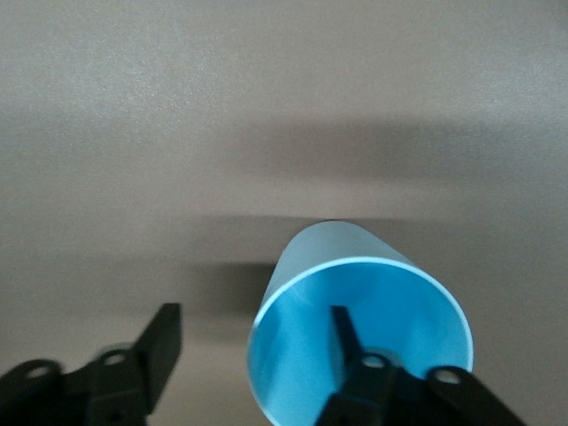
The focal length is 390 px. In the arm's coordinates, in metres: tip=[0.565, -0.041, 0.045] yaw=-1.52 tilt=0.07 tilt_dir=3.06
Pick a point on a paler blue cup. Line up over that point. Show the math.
Paler blue cup: at (334, 263)
Where the gripper would land: (254, 336)
Gap right in the image ≈ 0.030 m
Gap up in the image ≈ 0.043 m
Image right, in the arm's axes = (cos(yaw), sin(yaw)) = (cos(-1.52), sin(-1.52)) = (0.051, -0.999)
Image up, in the arm's axes = (-sin(yaw), cos(yaw)) = (0.999, 0.051)
Move = gap right * image right + gap up * image up = 0.030 * (0.051, -0.999) + 0.043 * (0.999, 0.051) = (0.044, -0.028) m
Goal = tip + move = (0.565, -0.041) + (0.044, -0.028) = (0.609, -0.069) m
Length of the move = sqrt(0.044^2 + (-0.028)^2) = 0.052 m
Lined up before the move (within 0.02 m)? 0.052 >= 0.02, so no
